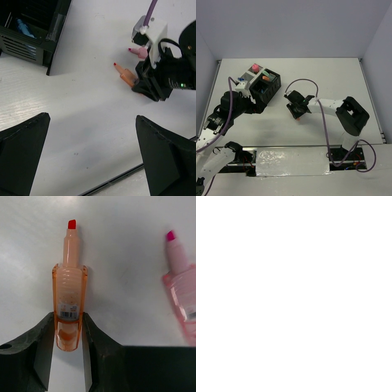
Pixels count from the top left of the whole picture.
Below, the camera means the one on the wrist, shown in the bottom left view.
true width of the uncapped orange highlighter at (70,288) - 26 mm
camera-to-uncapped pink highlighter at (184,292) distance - 127 mm
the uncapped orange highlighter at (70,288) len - 109 mm
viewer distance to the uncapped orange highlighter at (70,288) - 124 mm
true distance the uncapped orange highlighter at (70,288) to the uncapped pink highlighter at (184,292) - 89 mm
